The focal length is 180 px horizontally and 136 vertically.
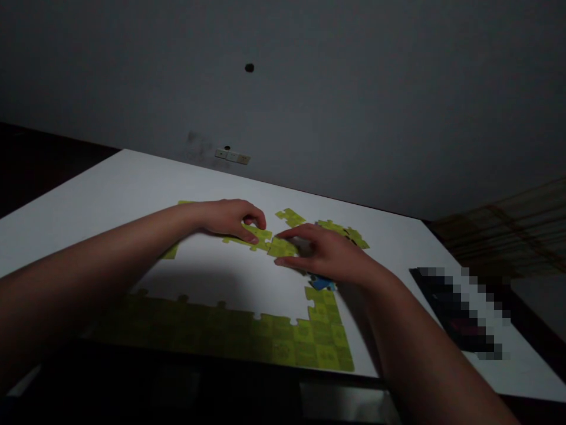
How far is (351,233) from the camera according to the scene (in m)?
0.457

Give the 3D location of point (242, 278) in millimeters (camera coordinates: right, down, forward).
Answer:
(-63, 132, 274)

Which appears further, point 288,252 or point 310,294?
point 288,252

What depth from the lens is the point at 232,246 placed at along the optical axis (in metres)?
0.309

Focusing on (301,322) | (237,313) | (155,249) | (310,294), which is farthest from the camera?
(310,294)

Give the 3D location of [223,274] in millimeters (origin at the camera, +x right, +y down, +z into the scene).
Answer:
(-90, 125, 265)

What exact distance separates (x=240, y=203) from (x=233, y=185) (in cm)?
15.0

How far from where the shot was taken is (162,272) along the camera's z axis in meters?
0.229

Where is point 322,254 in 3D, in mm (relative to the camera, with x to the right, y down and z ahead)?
(56, 83, 298)

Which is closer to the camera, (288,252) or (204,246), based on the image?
(204,246)

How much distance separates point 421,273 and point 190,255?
1.502 ft

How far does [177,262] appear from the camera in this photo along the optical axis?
0.250 m

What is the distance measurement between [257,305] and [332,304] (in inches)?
4.85

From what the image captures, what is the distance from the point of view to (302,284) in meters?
0.315

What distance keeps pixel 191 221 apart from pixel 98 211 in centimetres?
18.8

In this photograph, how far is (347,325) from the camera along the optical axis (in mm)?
298

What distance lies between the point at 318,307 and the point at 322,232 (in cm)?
14.7

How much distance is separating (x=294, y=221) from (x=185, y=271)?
26.0cm

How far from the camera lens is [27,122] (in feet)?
2.452

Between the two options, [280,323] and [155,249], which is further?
[280,323]

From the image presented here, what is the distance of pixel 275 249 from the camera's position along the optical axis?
0.340m

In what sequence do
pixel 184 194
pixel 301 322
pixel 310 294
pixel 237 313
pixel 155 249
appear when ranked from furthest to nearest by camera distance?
pixel 184 194, pixel 310 294, pixel 301 322, pixel 237 313, pixel 155 249

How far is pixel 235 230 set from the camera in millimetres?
284
